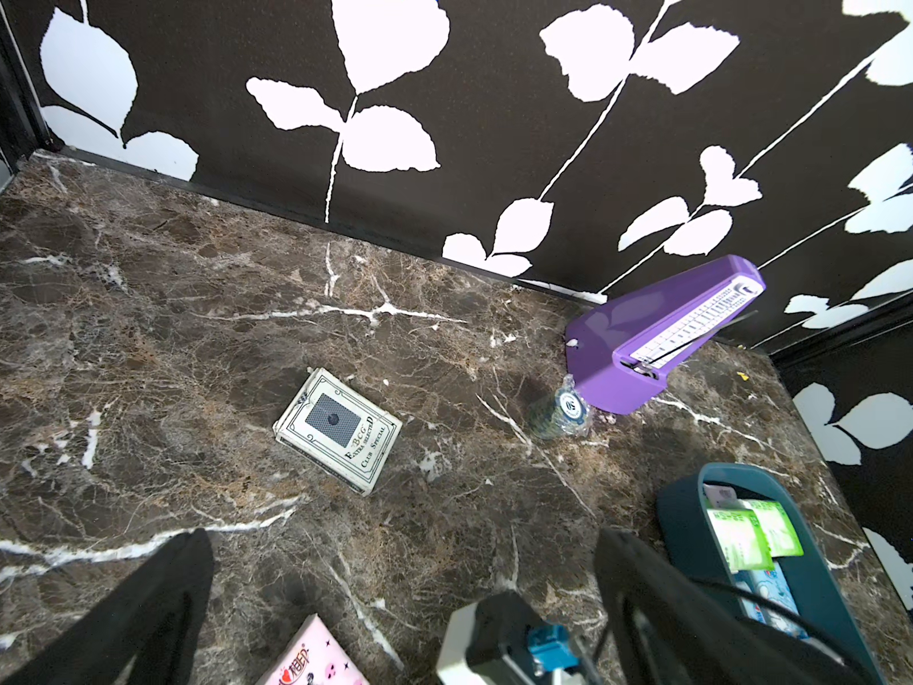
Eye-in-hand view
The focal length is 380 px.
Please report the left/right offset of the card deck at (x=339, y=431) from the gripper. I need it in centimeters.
6.0 left
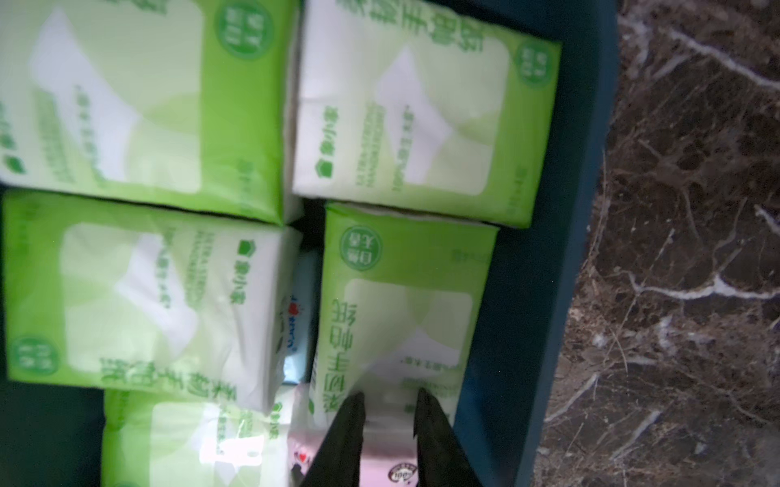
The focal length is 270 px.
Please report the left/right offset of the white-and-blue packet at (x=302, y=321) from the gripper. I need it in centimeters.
3.3 left
